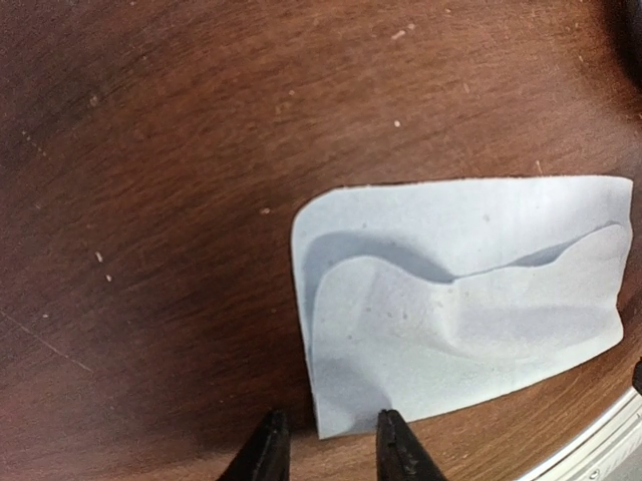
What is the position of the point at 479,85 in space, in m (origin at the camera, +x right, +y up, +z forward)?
(0.040, 0.044, 0.076)

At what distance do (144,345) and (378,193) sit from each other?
72 mm

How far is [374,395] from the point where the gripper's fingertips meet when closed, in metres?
0.016

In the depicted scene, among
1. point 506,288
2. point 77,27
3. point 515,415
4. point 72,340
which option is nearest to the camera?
point 77,27

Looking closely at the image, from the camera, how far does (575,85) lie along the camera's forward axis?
0.265 feet

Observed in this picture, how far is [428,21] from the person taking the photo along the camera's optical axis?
6.9cm

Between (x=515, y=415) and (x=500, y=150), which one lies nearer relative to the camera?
(x=500, y=150)

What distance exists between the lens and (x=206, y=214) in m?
0.073

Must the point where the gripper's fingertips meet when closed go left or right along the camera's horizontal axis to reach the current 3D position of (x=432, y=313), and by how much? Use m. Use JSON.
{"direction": "right", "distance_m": 0.028}

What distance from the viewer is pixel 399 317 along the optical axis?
0.089m

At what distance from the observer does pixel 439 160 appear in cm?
8.0

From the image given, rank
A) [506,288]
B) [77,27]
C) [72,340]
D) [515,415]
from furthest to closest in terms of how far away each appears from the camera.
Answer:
[515,415]
[506,288]
[72,340]
[77,27]

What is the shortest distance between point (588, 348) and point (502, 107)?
0.106 metres

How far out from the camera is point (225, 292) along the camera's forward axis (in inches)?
3.12

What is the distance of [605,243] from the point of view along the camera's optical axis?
101 millimetres

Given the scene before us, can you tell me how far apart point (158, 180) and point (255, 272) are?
3.1cm

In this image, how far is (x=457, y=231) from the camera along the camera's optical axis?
0.283 ft

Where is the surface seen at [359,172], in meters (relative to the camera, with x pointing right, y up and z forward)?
(0.007, 0.018, 0.077)

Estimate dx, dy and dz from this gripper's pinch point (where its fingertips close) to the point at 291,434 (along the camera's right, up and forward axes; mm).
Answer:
(-13, -5, 3)

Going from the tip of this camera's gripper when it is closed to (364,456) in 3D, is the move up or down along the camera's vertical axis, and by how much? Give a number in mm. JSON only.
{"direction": "down", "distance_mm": 21}

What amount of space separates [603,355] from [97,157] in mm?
210

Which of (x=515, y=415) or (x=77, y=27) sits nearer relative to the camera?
(x=77, y=27)

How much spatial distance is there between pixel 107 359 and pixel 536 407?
16.5 cm

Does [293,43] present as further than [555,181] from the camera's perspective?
No

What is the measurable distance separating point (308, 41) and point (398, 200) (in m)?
0.044

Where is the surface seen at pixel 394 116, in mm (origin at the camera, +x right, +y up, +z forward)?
(15, 32, 75)

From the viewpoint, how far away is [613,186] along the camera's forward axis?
3.71 inches
